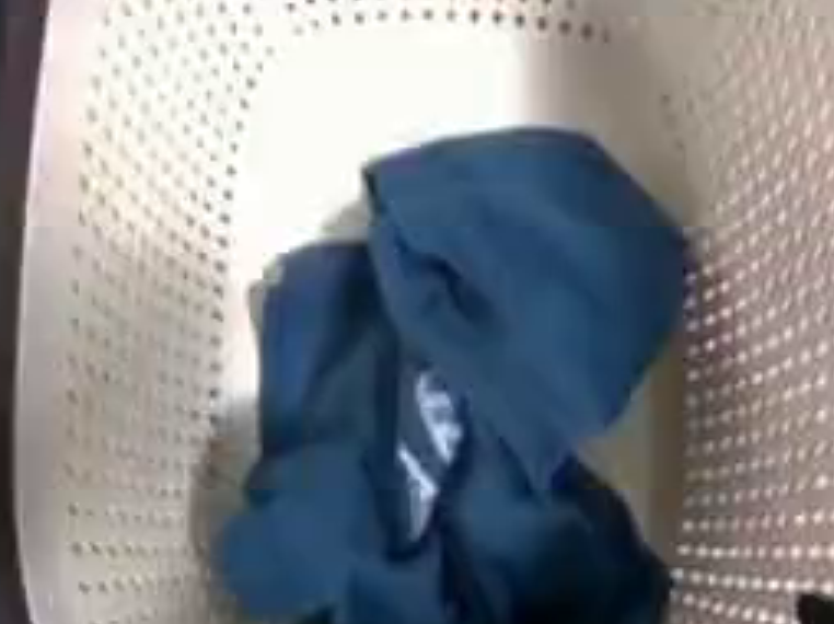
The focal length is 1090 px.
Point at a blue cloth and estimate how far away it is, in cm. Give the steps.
Location: (464, 333)
Opposite edges: (259, 391), (620, 412)
Size in pixels = √((620 − 259)² + (412 − 391)²) = 362 px
Physical size ≈ 17.6 cm
Distance = focal length × physical size ÷ size in pixels = 1090 × 17.6 ÷ 362 = 53.0 cm
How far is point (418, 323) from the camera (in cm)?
48.8
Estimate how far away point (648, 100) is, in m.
0.562
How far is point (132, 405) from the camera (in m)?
0.449
